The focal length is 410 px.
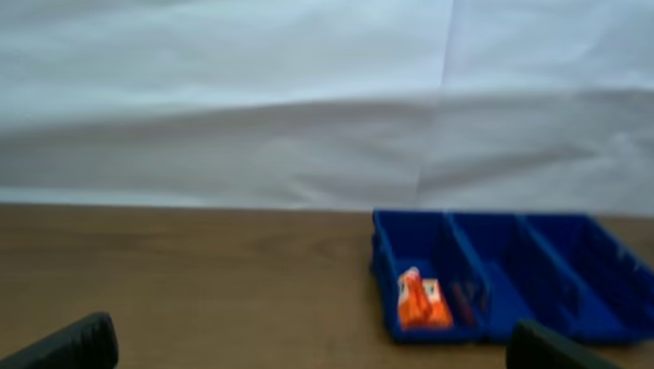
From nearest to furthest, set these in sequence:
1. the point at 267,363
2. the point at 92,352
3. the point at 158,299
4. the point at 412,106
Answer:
the point at 92,352 < the point at 267,363 < the point at 158,299 < the point at 412,106

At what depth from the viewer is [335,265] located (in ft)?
1.813

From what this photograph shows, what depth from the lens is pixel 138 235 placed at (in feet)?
1.896

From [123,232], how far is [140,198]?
73 mm

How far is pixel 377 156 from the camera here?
2.025 ft

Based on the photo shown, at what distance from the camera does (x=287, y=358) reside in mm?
416

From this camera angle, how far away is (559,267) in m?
0.454

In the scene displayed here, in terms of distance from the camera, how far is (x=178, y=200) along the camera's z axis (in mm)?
639

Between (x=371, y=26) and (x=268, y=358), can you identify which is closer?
(x=268, y=358)

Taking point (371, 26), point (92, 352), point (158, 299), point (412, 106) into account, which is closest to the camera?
point (92, 352)

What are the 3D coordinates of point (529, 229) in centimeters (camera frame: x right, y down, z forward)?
(24.8, 5.5, 51.3)

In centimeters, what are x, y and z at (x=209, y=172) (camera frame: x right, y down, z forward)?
(-18.1, -1.8, 61.8)

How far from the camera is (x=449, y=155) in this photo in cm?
62.7

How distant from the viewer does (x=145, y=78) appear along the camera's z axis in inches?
21.78

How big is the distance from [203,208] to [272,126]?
18.4 cm

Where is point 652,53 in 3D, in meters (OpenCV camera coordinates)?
(0.444, -0.179, 0.582)

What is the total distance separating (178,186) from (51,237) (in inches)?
7.52

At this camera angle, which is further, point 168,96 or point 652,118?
point 652,118

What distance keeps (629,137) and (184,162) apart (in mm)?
677

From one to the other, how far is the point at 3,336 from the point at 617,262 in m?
0.694

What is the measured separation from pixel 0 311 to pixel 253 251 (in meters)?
0.303

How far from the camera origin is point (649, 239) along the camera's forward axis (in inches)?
26.12

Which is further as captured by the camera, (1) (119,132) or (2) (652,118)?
(2) (652,118)
